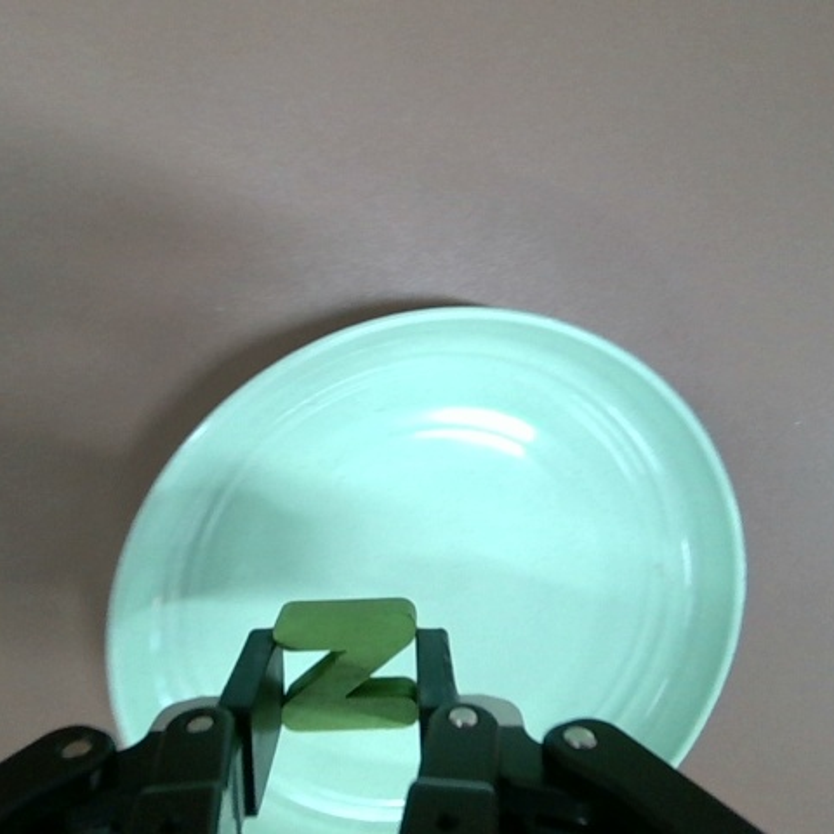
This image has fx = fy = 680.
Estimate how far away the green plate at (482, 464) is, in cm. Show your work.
Physical size ≈ 18.2 cm
Edge pixels: (136, 519), (740, 540)
Size in the image = √((740 - 136)² + (540 - 519)²) = 604 px
Distance from the camera = focal length × physical size / size in the image = 680 × 18.2 / 604 = 20.5 cm
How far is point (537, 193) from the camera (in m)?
0.205
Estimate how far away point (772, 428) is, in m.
0.238
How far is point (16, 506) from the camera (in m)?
0.193
